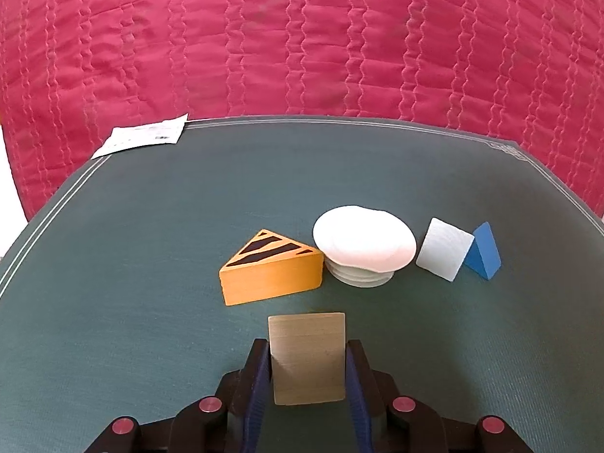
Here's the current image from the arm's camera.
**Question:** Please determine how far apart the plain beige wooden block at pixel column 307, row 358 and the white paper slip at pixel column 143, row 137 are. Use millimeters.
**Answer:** Looks like 432 mm.

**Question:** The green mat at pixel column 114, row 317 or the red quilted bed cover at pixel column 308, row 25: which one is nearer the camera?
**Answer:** The green mat is closer to the camera.

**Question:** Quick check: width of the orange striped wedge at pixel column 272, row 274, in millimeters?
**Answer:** Best guess: 40 mm.

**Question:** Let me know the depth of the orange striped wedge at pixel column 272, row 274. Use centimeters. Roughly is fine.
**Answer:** It's 16 cm away.

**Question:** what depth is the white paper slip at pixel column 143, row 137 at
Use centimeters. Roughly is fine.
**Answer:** I'd say 37 cm.

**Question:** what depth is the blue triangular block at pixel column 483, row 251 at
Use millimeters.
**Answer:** Roughly 192 mm from the viewpoint.

